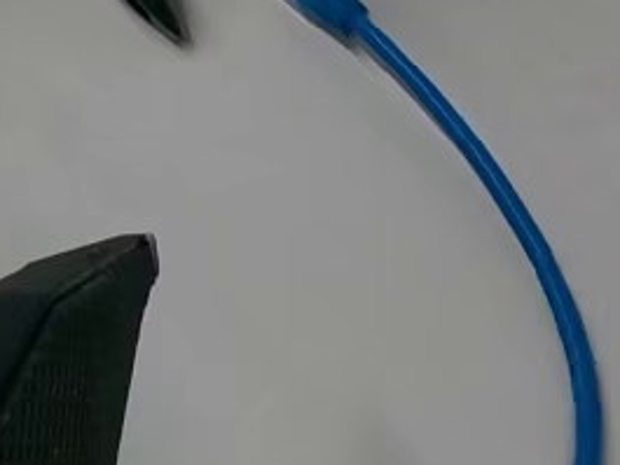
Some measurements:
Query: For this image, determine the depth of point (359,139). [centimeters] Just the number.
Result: 23.2
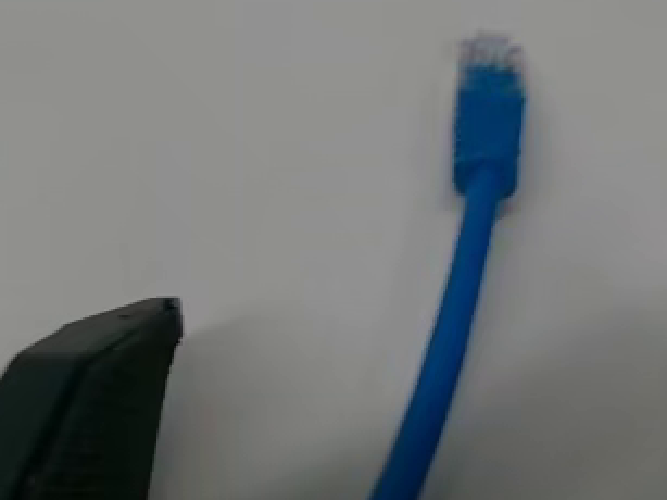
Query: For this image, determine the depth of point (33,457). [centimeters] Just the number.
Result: 6.5
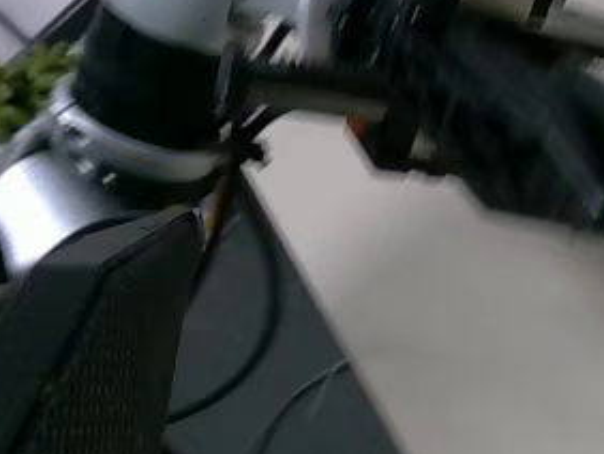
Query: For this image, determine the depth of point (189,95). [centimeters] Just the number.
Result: 30.5
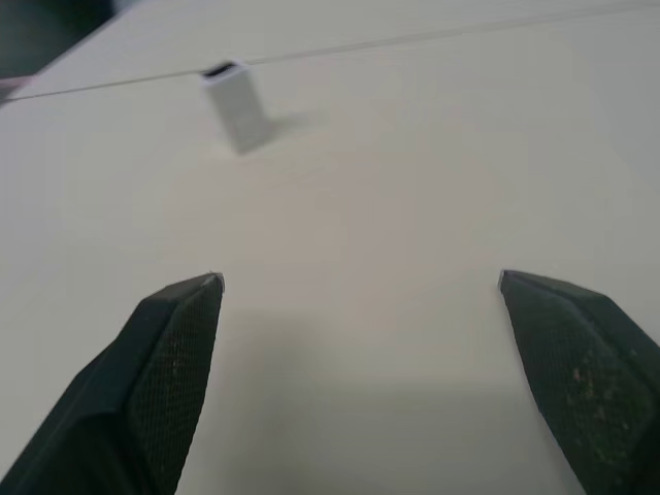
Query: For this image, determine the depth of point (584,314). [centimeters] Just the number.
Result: 6.9
